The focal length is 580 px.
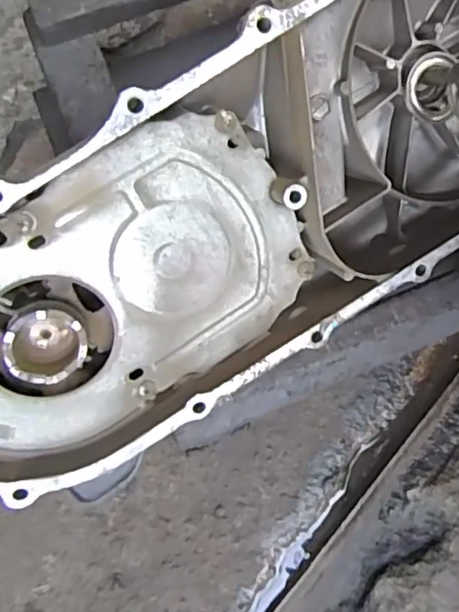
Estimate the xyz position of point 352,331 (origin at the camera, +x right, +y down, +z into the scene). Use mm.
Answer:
(71, 12, 329)

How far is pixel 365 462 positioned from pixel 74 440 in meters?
0.249

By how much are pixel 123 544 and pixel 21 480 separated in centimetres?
19.7

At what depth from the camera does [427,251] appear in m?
0.319

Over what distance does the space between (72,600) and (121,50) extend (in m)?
0.450

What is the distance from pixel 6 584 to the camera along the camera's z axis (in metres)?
0.468

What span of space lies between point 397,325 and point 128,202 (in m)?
0.162

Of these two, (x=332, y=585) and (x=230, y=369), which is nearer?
(x=230, y=369)

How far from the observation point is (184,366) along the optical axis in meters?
0.316

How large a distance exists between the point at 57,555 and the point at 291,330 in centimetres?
27.4

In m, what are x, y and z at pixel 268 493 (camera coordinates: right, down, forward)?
(0.032, 0.138, 0.466)

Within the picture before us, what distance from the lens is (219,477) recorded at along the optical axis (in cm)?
47.3

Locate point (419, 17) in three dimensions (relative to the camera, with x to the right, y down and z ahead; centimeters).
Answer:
(11.8, -18.0, 33.3)

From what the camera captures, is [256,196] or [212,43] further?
[212,43]

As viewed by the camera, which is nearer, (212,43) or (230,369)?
(230,369)

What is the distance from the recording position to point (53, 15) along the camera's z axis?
37.3 cm

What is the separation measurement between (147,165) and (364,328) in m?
0.150

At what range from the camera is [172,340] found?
1.010 feet

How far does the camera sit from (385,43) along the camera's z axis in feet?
1.119

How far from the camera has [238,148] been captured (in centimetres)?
28.2

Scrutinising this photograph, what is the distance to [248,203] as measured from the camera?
0.293m
